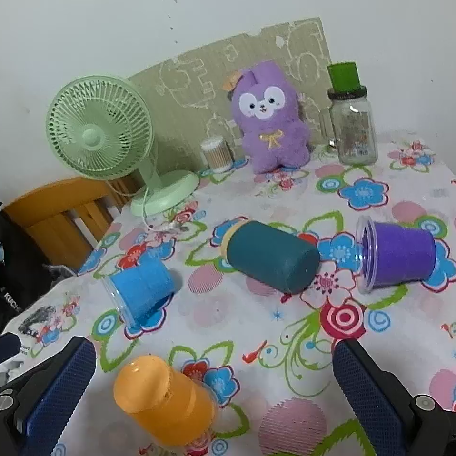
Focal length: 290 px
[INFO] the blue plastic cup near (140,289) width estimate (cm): 8
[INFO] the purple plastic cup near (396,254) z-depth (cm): 24
